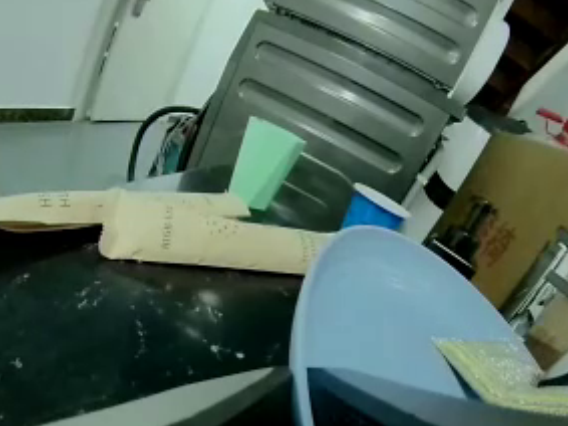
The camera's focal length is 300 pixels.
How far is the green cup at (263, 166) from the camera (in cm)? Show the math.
Real size ≈ 5.7 cm
Edge pixels: (239, 154), (285, 177)
Apparent size = √((285 - 239)² + (177 - 154)²) = 51 px
Depth = focal length × real size / apparent size = 300 × 5.7 / 51 = 33.5 cm
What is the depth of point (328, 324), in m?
0.148
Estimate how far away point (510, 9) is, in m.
1.261
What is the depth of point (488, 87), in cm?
184.5
